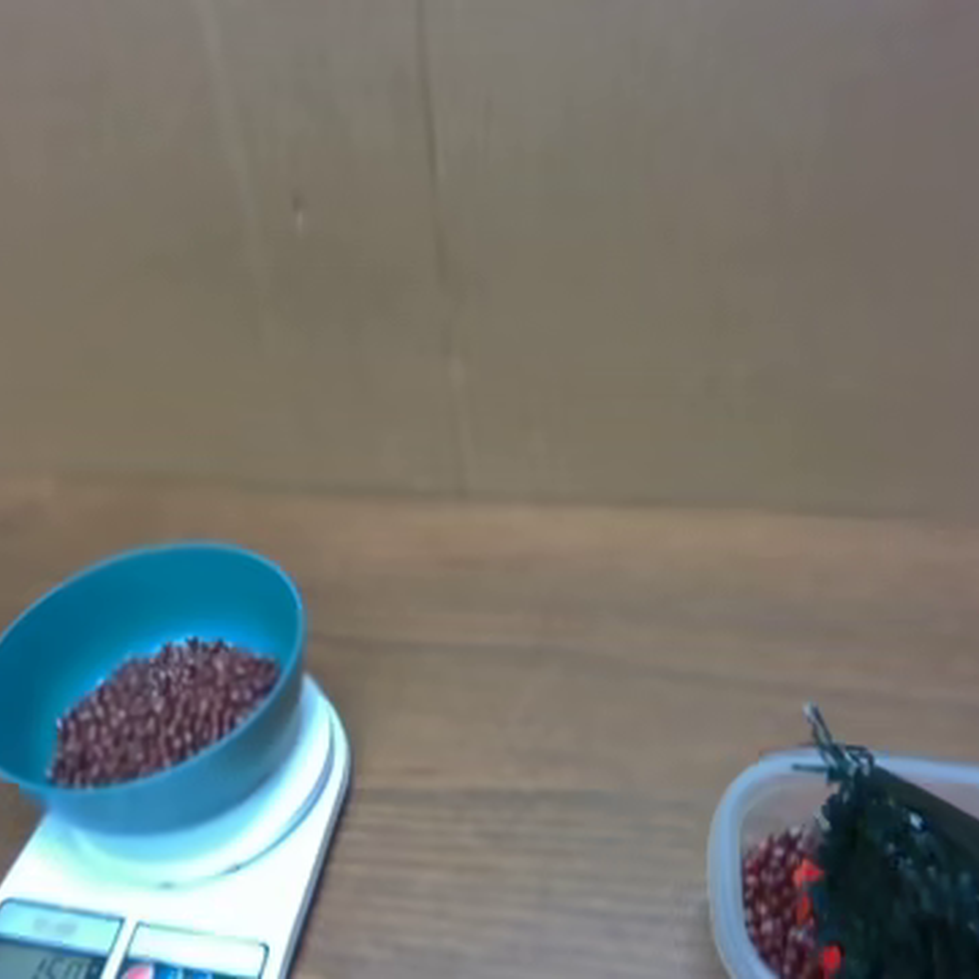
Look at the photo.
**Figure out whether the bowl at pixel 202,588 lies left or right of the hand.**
Left, as far as I can tell.

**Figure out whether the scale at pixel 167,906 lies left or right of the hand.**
Left, as far as I can tell.

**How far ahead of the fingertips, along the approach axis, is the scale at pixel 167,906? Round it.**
Something like 0.22 meters.

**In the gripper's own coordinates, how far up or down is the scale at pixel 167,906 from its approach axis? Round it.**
Go 0.28 meters down.

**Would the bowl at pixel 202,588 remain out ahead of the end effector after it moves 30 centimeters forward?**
yes

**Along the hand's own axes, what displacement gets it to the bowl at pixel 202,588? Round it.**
Shift 0.12 meters left, 0.20 meters down and 0.37 meters forward.

